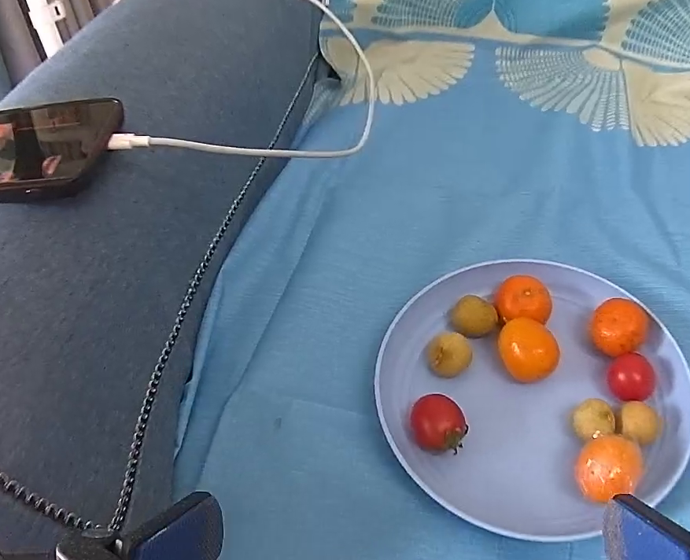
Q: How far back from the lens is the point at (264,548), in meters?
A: ~0.293 m.
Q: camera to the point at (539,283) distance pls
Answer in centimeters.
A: ~36.4 cm.
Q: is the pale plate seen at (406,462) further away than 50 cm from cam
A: No.
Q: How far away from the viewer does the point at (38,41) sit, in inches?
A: ~29.1 in.
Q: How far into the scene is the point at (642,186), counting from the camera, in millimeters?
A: ~460 mm.
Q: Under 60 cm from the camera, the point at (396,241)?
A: Yes.
